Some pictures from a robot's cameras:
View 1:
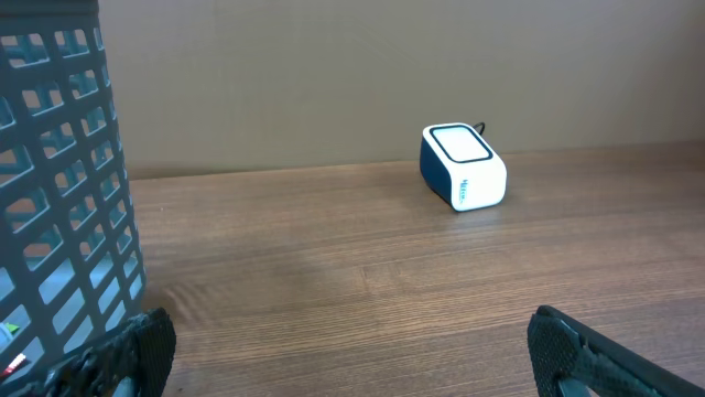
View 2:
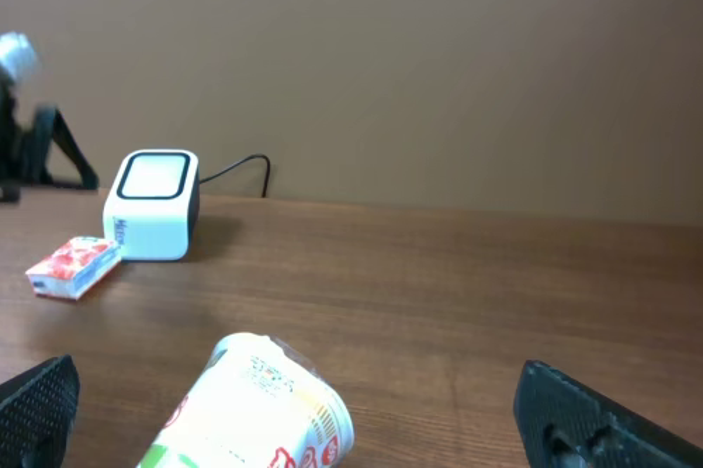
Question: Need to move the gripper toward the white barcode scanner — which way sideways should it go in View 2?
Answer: left

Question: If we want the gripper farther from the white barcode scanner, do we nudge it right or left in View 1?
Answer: left

